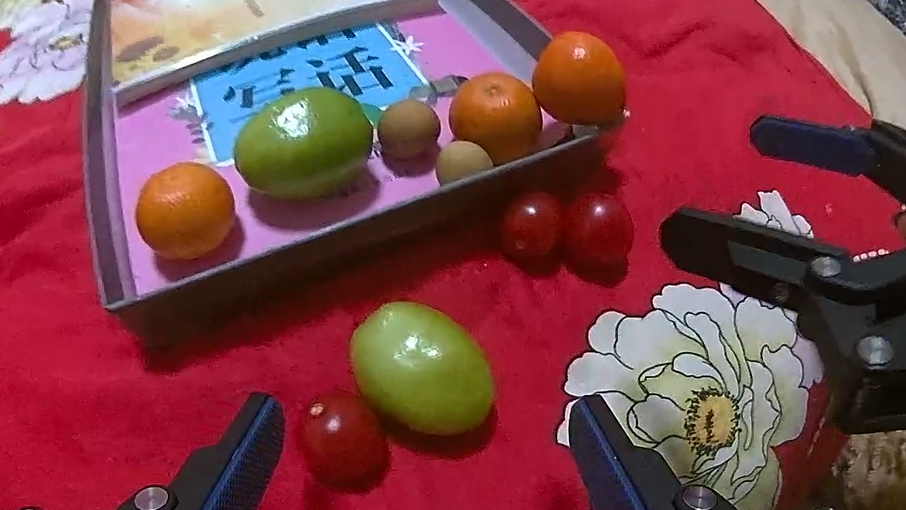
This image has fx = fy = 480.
The green fruit at pixel (421, 368): how wide?
0.051 metres
Work out how far the green fruit at pixel (421, 368) is from the grey tray at pixel (316, 240).
0.053 metres
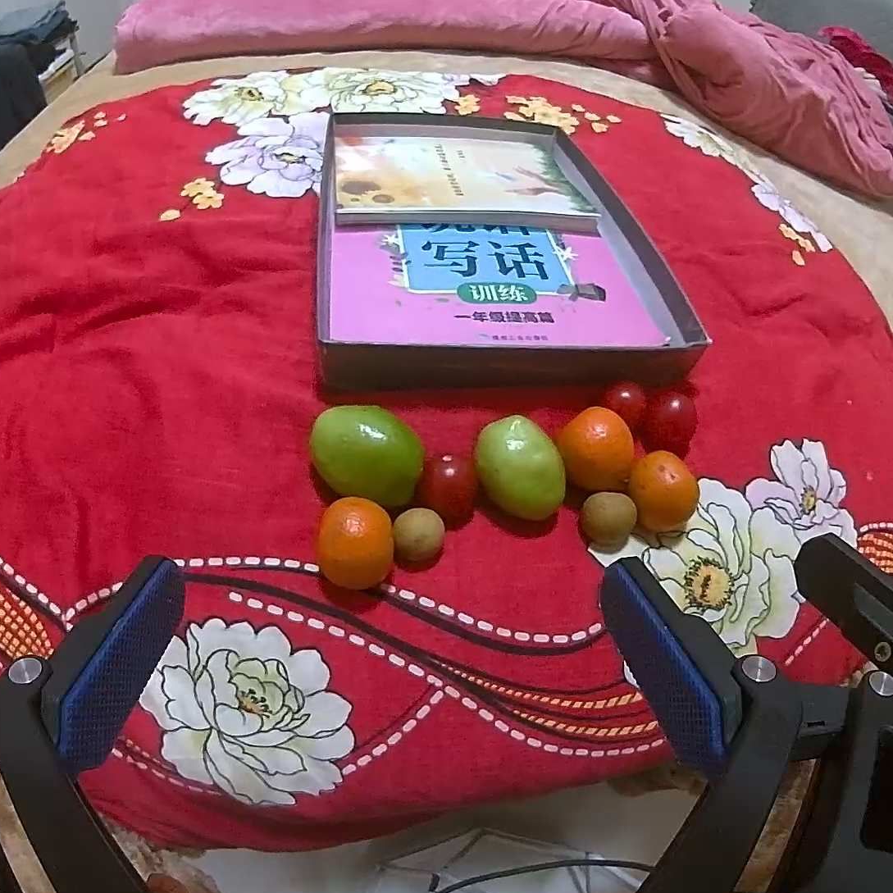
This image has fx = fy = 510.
The red tomato at pixel (447, 485): how wide?
0.028 metres
Work out how far the red floral blanket at pixel (97, 364) is from the grey tray at pixel (515, 364).
0.239 metres
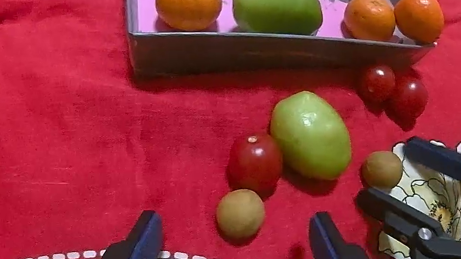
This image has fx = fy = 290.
Work out how far the small brown longan at pixel (241, 213) is from the red cherry tomato at pixel (255, 163).
0.025 metres
